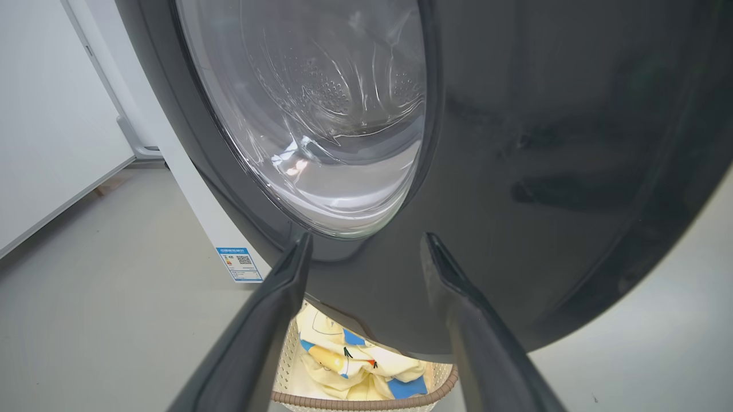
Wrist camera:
Could you estimate how far the point at [552, 352] is from the camera (inches)? Number only.

18.5

Could you estimate how far the point at [58, 276] is from the camera (inches)? Number only.

28.6

Could you estimate how far the point at [73, 125] is from the camera (inches)? Number only.

36.2

Could you estimate how far the point at [650, 369] is from the camera (inches)? Number only.

16.9

Could you estimate how far the point at [109, 373] is from the camera (inches)? Number only.

19.9

